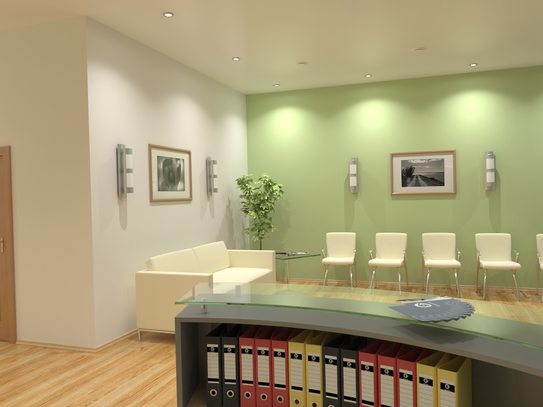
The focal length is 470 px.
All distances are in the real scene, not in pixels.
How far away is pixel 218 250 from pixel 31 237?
241 cm

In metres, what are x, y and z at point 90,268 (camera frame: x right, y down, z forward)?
(-1.80, 0.65, 4.69)

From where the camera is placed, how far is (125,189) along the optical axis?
5.02 metres

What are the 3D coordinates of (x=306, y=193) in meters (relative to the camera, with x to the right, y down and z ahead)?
(0.60, -0.17, 8.17)

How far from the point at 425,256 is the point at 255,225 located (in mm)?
2757

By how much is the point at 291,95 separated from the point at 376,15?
3.49 m

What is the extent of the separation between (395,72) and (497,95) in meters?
1.58

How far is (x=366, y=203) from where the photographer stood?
25.7 ft

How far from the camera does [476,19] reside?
4.99m

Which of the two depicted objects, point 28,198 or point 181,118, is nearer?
point 28,198

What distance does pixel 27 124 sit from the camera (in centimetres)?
492

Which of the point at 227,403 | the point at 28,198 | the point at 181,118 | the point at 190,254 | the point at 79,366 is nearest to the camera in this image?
the point at 227,403

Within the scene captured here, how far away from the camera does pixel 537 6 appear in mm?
4666

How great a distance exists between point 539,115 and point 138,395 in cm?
660

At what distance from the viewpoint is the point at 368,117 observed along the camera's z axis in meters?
7.78

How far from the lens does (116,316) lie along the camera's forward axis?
5014 mm

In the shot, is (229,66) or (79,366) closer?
(79,366)

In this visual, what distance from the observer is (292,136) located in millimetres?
8221

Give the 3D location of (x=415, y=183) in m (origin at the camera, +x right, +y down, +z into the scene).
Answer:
(2.31, -0.33, 7.55)

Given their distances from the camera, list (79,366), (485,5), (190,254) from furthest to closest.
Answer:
(190,254) → (485,5) → (79,366)

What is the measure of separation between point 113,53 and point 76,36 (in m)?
0.43

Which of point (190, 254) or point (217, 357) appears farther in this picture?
point (190, 254)

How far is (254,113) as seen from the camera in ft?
27.7
